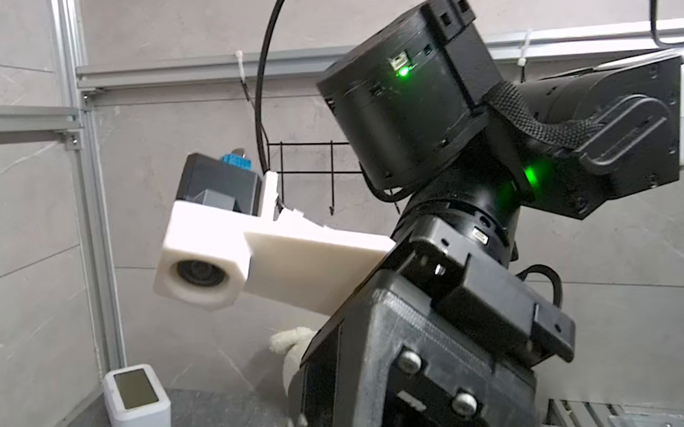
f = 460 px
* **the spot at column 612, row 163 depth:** 21.2 centimetres
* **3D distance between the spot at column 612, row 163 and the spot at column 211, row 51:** 59.6 centimetres
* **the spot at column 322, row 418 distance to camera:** 14.6 centimetres
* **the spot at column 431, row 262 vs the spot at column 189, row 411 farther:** the spot at column 189, row 411
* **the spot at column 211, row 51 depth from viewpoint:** 68.0 centimetres
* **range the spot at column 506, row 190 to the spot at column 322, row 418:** 13.7 centimetres
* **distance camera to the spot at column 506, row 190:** 22.8 centimetres
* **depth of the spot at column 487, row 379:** 14.8 centimetres
